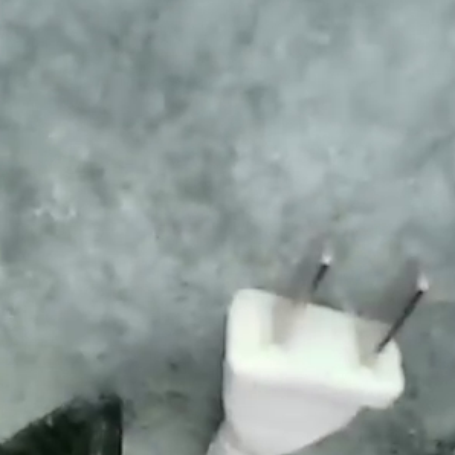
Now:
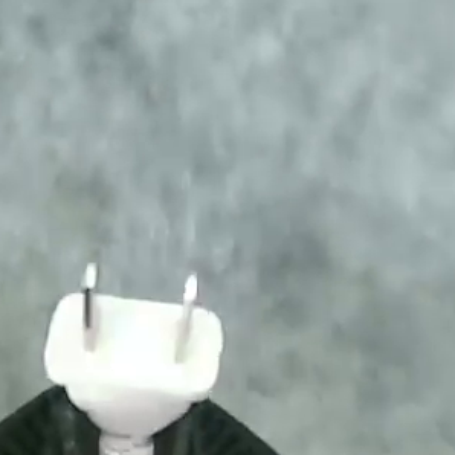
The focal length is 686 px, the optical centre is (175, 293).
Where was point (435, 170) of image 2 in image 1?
out of view
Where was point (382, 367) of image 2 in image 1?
out of view
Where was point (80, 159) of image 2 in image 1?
[145, 326]
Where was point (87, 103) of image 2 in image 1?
[157, 264]
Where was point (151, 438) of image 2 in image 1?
on the gripper
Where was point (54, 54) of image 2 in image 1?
[112, 210]
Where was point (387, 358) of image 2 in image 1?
out of view
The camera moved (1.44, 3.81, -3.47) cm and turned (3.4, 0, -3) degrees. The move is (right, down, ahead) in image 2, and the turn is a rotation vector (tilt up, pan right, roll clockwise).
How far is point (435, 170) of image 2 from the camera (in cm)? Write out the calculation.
Match in image 1: out of view, so can't triangulate
Depth by eye ≈ 13.1 cm
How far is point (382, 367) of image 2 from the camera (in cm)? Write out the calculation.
Match in image 1: out of view, so can't triangulate
Depth by eye ≈ 16.0 cm
